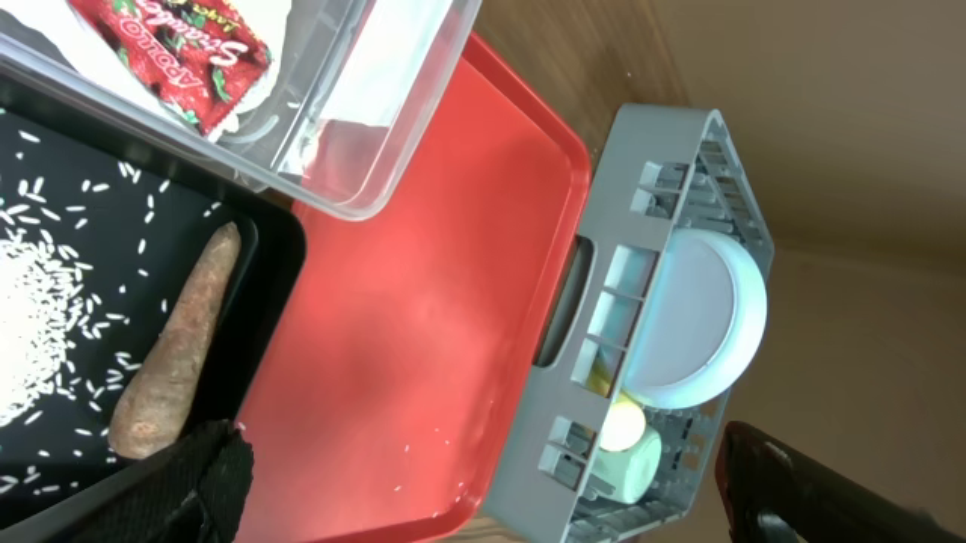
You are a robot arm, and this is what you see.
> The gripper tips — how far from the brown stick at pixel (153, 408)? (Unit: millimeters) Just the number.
217
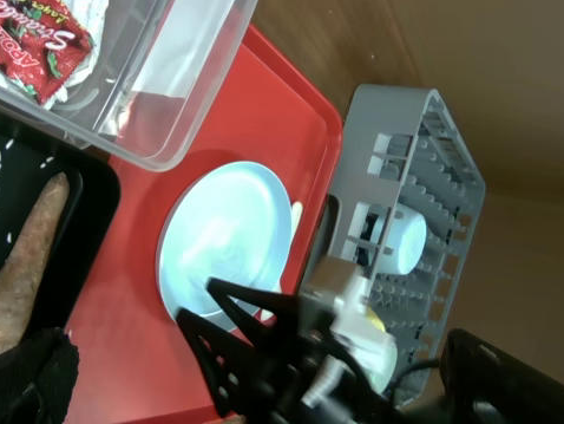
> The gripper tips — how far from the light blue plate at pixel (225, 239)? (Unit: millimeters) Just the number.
312
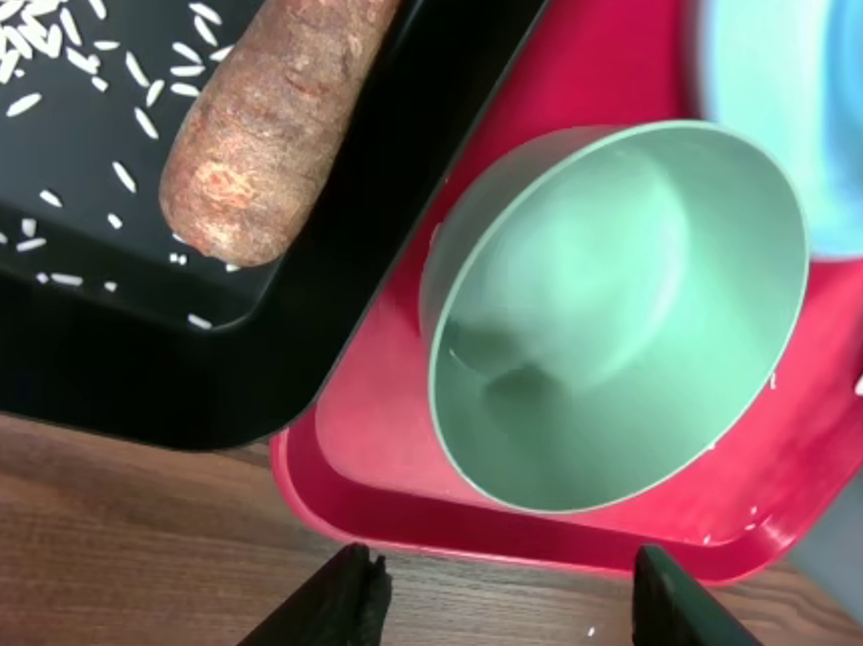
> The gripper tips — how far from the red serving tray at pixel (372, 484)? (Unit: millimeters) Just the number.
140
